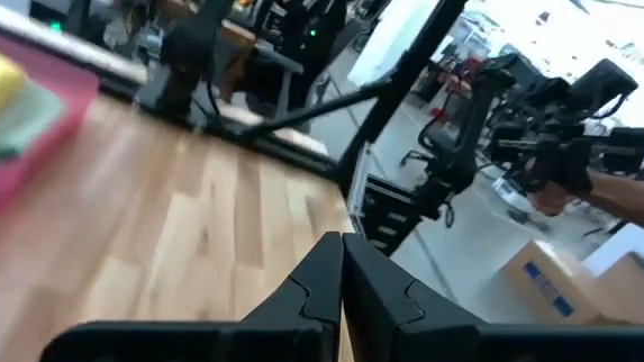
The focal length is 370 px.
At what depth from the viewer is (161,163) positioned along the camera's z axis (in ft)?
1.719

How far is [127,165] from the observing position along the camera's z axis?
48.3cm

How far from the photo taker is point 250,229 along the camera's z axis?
0.506 metres

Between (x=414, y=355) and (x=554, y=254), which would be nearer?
(x=414, y=355)

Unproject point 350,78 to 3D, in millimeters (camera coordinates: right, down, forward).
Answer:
(374, -1383, 4939)

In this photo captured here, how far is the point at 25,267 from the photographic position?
31.1cm

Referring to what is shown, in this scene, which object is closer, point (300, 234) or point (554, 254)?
point (300, 234)

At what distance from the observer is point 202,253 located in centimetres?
42.7

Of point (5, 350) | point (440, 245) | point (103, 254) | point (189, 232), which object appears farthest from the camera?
point (440, 245)

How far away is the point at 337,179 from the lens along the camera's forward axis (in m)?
0.759

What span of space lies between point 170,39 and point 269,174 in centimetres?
27.5

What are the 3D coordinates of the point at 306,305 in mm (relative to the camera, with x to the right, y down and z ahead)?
(-3, 22, 63)

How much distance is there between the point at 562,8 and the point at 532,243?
3382 millimetres

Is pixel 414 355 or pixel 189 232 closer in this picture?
pixel 414 355

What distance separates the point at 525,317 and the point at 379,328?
303.0 cm

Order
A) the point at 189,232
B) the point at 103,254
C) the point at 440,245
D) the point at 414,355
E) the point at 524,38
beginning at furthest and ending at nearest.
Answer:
the point at 524,38 → the point at 440,245 → the point at 189,232 → the point at 103,254 → the point at 414,355

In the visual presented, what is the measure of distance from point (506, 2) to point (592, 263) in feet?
11.837

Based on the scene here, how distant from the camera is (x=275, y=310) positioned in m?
0.061

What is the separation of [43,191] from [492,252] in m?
3.444

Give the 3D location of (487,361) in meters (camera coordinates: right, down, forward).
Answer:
(0.016, 0.018, 0.036)

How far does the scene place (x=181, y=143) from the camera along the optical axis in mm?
592

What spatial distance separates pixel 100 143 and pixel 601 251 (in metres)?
3.518

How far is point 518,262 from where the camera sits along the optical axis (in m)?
2.941
